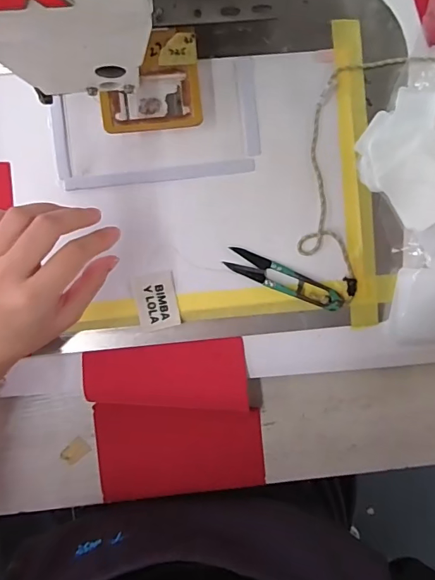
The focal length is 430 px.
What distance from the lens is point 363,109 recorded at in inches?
14.42

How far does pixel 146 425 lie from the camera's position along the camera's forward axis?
1.357 ft

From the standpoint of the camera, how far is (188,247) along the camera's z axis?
0.373 m

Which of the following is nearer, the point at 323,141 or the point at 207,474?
the point at 323,141

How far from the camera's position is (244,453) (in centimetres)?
41.2

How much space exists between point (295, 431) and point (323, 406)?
0.035m

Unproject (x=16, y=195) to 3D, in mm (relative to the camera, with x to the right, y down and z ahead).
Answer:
(-170, -81, 371)

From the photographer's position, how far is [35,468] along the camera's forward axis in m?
0.407

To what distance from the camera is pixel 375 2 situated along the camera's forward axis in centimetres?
35.7

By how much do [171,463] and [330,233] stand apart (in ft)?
0.864

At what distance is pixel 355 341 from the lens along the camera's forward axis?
38.1 centimetres

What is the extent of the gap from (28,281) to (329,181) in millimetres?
252

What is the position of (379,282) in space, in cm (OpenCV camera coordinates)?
(14.3, -0.7, 37.6)

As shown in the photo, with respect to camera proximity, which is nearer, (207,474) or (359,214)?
(359,214)

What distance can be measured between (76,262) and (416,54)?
0.334 metres

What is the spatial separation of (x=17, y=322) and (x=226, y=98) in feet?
0.801

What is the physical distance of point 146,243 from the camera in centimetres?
37.1

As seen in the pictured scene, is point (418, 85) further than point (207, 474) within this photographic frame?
No

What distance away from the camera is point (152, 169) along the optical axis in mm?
376

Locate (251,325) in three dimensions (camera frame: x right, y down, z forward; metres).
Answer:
(0.030, 0.031, 0.379)

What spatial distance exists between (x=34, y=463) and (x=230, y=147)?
338mm
